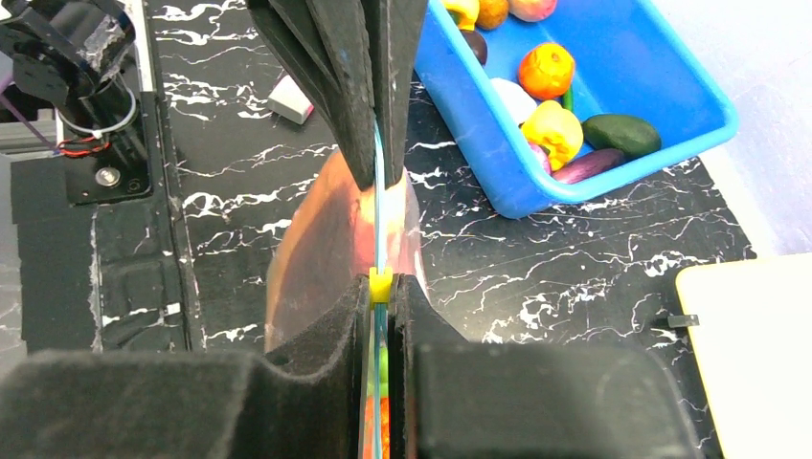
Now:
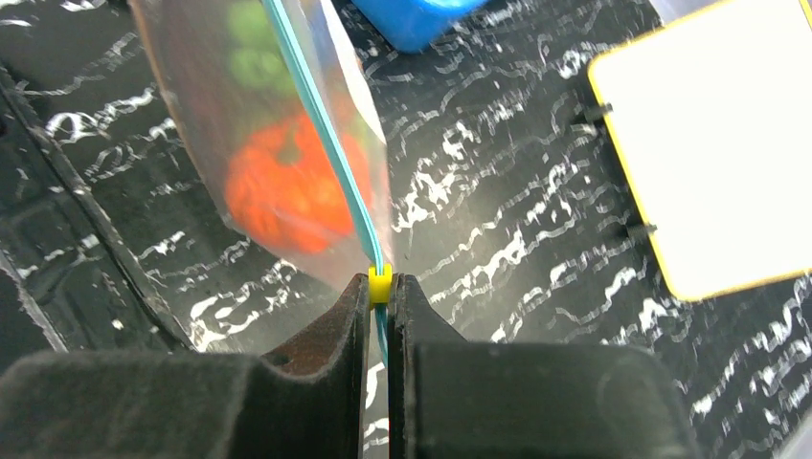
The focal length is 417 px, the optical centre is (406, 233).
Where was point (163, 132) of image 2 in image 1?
[273, 229]
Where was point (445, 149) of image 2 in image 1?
[522, 316]
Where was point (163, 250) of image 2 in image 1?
[232, 336]
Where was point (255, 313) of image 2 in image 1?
hidden
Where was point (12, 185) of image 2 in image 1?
[135, 240]
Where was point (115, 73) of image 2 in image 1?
[254, 170]
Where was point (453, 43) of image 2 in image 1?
[548, 218]
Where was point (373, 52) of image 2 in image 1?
[475, 209]
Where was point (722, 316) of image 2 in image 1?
out of view
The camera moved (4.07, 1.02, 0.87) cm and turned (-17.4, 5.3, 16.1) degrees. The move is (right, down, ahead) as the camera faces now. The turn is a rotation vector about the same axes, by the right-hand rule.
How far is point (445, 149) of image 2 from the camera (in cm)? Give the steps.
Match in image 1: (522, 316)
Lens distortion: small
Corrected for the turn = (522, 316) rotated by (17.4, -5.3, -16.1) degrees = (482, 160)
Parallax in x = 482 - 445 = 37 px
Pixels from centre = 482 - 406 = 76 px
Depth = (focal length * move right - pixels from centre * move ahead) / parallax = (417 * 4.07 - 76 * 0.87) / 37 = (1697.19 - 66.12) / 37 = 1631.07 / 37 = 44.1 cm
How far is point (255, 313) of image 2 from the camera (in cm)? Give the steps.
Match in image 1: hidden, so can't triangulate
Depth by eye ≈ 37.6 cm
